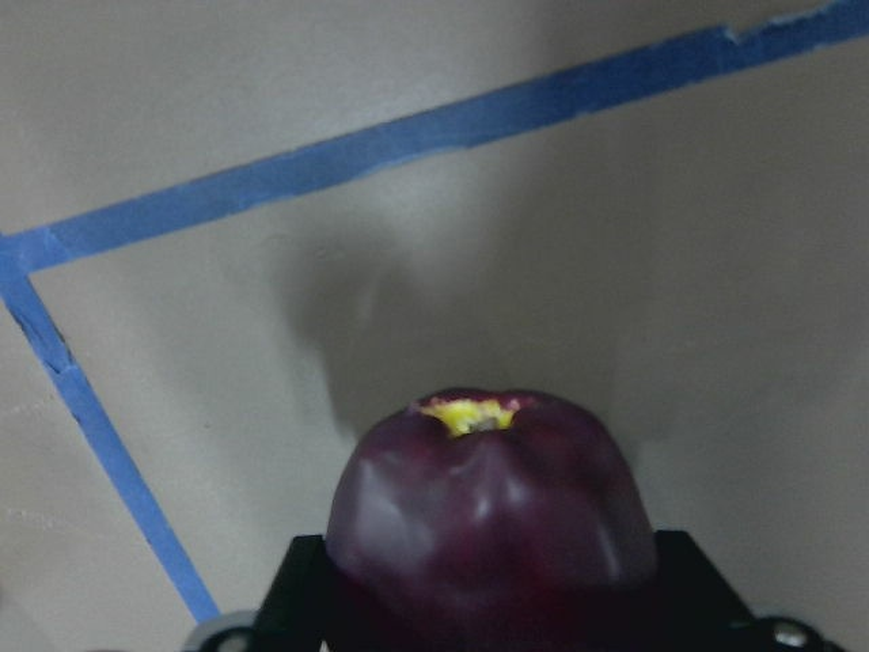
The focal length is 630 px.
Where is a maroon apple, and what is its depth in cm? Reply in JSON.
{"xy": [490, 529], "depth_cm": 13.8}
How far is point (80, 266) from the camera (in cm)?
16.9
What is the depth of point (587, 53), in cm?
14.2
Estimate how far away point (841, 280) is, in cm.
15.9
